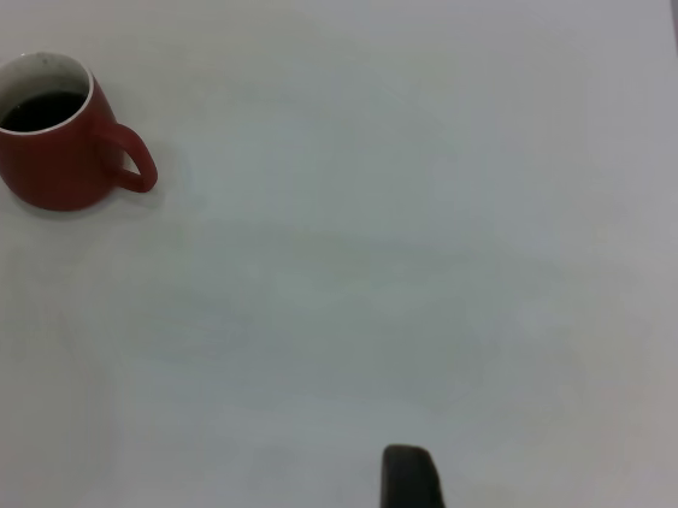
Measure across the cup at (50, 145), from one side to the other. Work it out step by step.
True size ≈ 9.6 cm
Edge pixels: (3, 181), (108, 103)
Apparent size = sqrt((108 - 3)^2 + (181 - 103)^2) = 131 px
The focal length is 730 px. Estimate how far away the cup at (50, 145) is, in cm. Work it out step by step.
Distance = focal length * true size / apparent size = 730 * 9.6 / 131 = 53.5 cm
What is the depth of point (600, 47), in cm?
65.9
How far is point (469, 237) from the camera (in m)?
0.558
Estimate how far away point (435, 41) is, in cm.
66.1
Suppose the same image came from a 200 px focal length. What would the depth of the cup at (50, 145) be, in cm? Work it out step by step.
Distance = focal length * true size / apparent size = 200 * 9.6 / 131 = 14.7 cm
